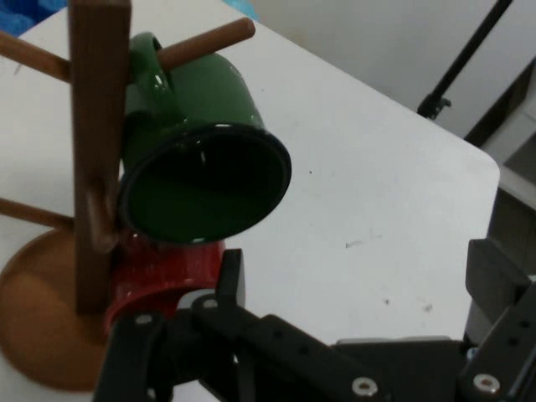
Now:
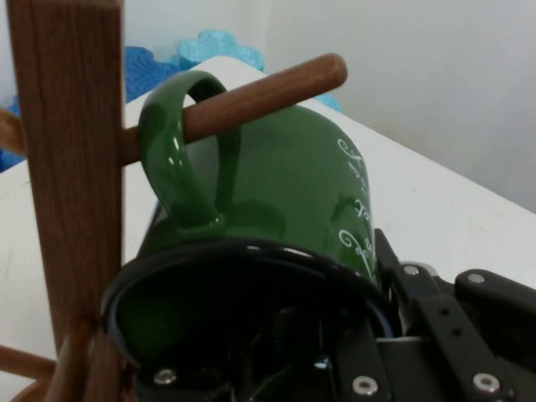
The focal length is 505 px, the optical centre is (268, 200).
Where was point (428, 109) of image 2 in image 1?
[335, 17]
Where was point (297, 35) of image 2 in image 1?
out of view
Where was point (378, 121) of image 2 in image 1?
[291, 27]
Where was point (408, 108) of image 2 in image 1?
[317, 15]
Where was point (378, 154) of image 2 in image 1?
[290, 60]
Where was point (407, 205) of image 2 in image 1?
[313, 105]
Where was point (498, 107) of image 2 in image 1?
[394, 17]
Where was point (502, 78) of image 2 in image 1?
out of view
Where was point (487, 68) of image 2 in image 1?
out of view
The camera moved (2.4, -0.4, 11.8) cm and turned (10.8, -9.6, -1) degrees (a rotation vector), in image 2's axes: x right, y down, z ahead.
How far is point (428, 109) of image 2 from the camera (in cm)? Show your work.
Same point in image 1: (335, 17)
Lens distortion: small
Without the rotation = (335, 17) rotated by (-10.8, 9.6, 1) degrees = (421, 116)
Disparity in x = 421 - 428 = -7 px, too small to triangulate
Depth ~ 97.7 cm
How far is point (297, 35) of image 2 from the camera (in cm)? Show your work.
Same point in image 1: out of view, so can't triangulate
Depth ~ 101.9 cm
